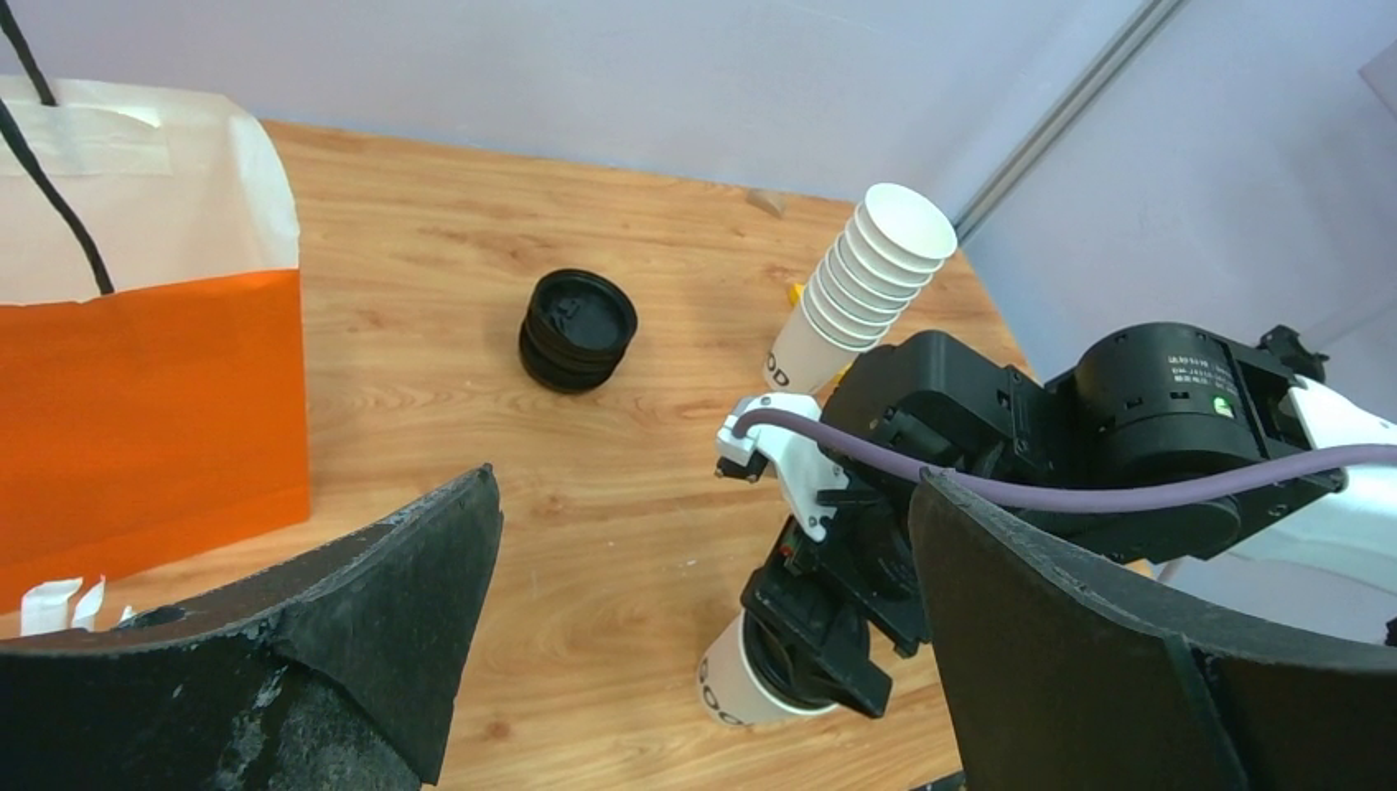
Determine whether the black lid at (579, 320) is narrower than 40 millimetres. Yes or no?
no
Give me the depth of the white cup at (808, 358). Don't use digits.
six hundred ninety millimetres
